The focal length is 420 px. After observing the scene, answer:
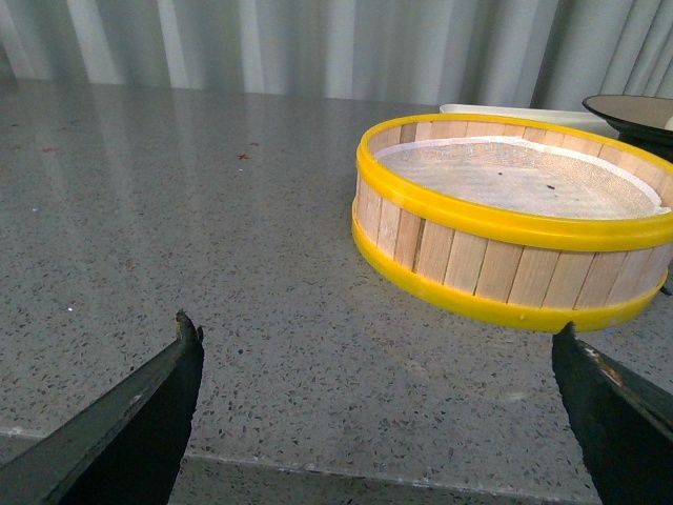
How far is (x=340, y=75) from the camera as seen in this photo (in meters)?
0.722

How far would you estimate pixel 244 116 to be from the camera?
61.8 cm

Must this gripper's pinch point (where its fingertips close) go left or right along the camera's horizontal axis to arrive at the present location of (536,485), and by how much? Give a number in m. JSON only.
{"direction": "right", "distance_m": 0.068}

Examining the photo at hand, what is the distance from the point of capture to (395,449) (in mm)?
170

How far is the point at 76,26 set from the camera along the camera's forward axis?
0.709 meters

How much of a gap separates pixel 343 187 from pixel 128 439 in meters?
0.345

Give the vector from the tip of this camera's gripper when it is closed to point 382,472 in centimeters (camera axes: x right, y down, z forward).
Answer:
(0.9, 6.2, 6.0)

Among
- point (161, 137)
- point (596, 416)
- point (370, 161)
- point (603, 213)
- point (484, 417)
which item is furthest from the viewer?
point (161, 137)

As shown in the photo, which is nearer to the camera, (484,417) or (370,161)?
(484,417)

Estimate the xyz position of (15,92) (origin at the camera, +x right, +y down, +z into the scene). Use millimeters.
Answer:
(-532, -276, 690)

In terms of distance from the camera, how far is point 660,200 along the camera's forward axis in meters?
0.286

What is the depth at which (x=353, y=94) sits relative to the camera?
0.737 metres

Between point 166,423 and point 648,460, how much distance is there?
0.088 m

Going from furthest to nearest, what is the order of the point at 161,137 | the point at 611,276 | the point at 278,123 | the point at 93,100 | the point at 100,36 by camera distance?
the point at 100,36
the point at 93,100
the point at 278,123
the point at 161,137
the point at 611,276

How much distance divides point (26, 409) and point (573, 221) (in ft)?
0.860

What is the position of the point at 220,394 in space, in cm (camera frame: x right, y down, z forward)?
(-5.2, 6.1, 18.9)

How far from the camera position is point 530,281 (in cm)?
22.0

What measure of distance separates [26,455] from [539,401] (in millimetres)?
196

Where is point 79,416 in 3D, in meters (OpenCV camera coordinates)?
(-0.043, 0.027, 0.070)

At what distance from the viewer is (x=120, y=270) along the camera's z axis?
0.867 ft

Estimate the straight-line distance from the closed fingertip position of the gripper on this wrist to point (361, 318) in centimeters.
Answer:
13.6

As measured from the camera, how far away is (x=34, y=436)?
16.7 centimetres

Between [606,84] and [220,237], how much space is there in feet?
2.306

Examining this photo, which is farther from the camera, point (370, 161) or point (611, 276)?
point (370, 161)

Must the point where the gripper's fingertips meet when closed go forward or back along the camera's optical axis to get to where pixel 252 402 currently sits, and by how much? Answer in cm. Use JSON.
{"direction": "forward", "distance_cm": 8.4}

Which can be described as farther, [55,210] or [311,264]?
[55,210]

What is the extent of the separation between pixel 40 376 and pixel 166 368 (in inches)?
6.08
